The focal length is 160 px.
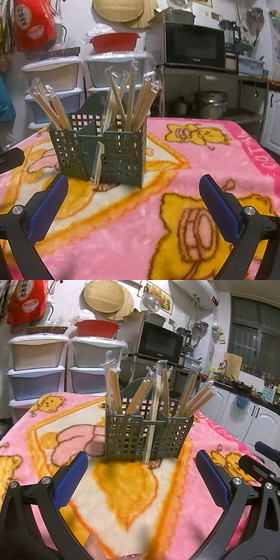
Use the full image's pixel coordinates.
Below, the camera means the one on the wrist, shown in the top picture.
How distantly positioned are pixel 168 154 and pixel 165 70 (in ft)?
1.901

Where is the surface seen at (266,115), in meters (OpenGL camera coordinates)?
(1.243, 0.216, -1.226)

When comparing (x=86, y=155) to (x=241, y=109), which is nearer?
(x=86, y=155)

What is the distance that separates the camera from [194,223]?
7.95 inches

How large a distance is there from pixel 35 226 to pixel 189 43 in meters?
0.990

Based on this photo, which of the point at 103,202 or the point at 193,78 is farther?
the point at 193,78

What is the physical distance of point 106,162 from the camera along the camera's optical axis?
280mm

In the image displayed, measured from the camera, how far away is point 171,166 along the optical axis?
342 millimetres

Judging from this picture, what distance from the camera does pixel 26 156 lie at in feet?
1.260

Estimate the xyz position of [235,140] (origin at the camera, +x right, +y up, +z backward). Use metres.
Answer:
(0.298, -0.004, -0.442)

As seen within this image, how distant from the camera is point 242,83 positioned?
1.441 metres

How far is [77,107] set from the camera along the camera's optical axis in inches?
33.01

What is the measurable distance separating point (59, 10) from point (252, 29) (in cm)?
196.5

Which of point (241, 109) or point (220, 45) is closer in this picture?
point (220, 45)

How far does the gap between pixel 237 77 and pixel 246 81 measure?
61.0cm

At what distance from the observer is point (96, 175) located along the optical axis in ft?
0.945

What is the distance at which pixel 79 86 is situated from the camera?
812 mm
